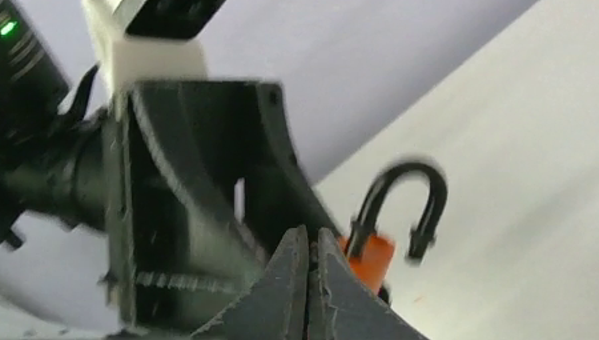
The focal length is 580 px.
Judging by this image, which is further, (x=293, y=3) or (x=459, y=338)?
(x=293, y=3)

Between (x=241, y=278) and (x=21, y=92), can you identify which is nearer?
(x=241, y=278)

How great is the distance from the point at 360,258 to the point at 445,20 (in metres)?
0.582

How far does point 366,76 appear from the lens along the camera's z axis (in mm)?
753

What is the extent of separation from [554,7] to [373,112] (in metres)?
0.254

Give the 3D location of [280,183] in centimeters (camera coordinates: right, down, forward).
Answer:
(-0.9, 0.6, 26.4)

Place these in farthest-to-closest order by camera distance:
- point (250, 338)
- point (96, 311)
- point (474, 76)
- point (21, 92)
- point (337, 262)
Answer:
1. point (96, 311)
2. point (474, 76)
3. point (21, 92)
4. point (337, 262)
5. point (250, 338)

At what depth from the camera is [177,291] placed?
0.230 m

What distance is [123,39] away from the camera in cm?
23.4

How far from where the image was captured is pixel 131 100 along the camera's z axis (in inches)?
8.44

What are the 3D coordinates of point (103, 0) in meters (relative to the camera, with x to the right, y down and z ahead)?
(-0.078, -0.067, 0.231)

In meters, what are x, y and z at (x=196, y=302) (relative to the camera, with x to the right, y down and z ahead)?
(-0.040, 0.052, 0.227)

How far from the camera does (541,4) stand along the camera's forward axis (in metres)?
0.676

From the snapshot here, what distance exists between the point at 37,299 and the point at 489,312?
656 mm

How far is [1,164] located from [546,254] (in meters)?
0.385

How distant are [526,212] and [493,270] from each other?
0.060 m

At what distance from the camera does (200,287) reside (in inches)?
8.79

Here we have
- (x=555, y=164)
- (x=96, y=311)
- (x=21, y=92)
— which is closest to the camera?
(x=21, y=92)

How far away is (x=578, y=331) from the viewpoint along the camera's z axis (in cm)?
39.0

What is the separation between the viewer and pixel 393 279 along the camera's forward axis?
0.548 m

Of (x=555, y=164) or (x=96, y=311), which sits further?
(x=96, y=311)

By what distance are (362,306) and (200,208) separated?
0.424ft

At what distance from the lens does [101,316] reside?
0.865 metres
